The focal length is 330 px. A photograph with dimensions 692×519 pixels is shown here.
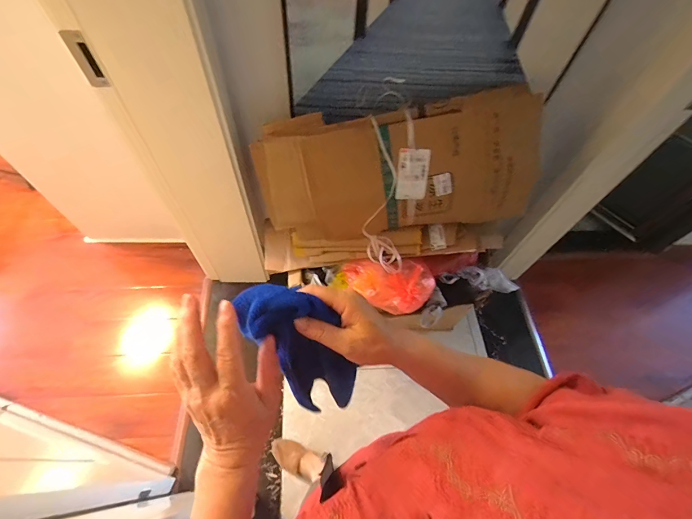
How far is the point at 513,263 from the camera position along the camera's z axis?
1956mm

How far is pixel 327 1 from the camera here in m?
0.692

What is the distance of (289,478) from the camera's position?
1.136 metres

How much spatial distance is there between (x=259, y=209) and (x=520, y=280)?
63.77 inches

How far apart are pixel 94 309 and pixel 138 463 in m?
0.734

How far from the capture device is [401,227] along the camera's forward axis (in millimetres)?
1007

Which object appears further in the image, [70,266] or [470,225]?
[70,266]

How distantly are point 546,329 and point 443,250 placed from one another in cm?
137.6

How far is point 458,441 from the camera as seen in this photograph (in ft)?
0.952

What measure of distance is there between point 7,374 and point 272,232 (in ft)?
4.056

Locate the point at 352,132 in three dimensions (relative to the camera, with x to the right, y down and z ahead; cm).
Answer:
(1.7, -30.9, 81.2)

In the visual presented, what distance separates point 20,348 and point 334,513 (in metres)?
1.786

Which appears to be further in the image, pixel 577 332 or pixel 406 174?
pixel 577 332

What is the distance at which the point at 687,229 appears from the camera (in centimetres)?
169.9

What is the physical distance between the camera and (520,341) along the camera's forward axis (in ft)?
4.652

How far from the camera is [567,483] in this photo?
22.4cm

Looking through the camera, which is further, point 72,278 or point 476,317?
point 72,278

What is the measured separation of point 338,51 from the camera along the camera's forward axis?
0.777m

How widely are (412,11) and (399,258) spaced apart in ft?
2.036

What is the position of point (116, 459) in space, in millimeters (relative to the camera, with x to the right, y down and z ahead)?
(-704, 614, 1025)

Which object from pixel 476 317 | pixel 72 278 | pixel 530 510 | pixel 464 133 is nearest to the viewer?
pixel 530 510

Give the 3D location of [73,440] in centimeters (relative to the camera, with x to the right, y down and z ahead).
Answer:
(-86.3, 57.5, 105.9)

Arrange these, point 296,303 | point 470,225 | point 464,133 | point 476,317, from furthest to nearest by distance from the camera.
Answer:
point 476,317 → point 470,225 → point 464,133 → point 296,303
